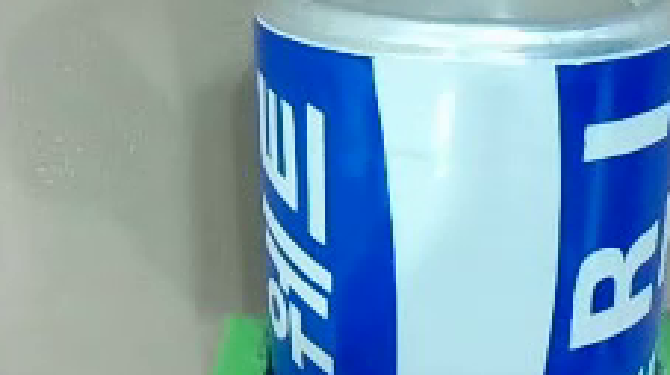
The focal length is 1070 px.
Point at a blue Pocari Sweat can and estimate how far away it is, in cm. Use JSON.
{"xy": [467, 104], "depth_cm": 10.0}
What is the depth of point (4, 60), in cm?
14.5
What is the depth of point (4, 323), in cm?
15.8
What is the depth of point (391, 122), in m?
0.101
